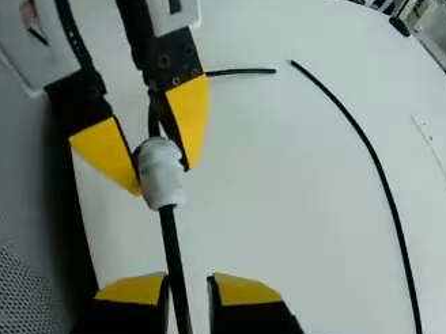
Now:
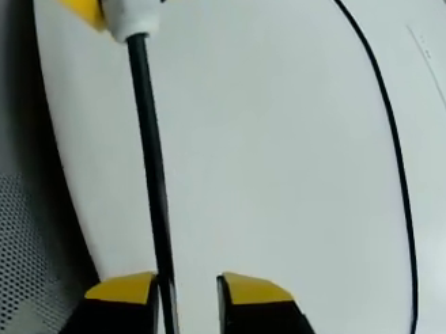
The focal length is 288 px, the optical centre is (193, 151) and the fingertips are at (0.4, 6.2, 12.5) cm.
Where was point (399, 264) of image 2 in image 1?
[403, 328]
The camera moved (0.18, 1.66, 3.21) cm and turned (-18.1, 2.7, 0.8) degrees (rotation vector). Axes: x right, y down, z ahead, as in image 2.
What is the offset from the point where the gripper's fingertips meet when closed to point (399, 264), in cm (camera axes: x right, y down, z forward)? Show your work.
Same point in image 1: (403, 328)
Lens distortion: too large to triangulate
Depth ≈ 23.1 cm
Right of the camera ≈ 21.9 cm
Down from the camera ≈ 12.0 cm
From the fingertips = (right, down, depth) - fingertips = (21.9, 12.0, 23.1) - (0.4, 6.2, 12.5) = (21.5, 5.8, 10.6) cm
Between the fingers? no
